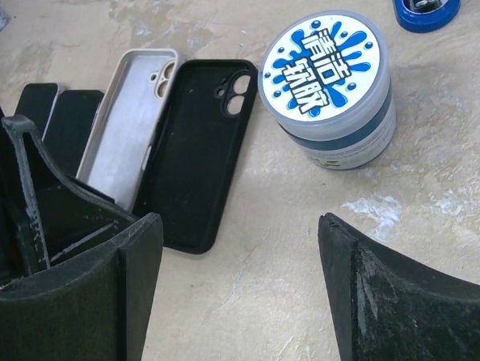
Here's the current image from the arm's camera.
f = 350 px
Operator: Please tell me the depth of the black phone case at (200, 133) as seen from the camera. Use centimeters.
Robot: 27.6cm.
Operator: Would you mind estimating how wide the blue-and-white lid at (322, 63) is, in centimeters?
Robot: 5.7cm.
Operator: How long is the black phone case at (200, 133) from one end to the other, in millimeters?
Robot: 154mm.
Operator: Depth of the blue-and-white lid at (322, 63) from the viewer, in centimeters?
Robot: 17.0cm.
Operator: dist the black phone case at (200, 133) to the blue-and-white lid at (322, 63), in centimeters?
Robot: 13.0cm.
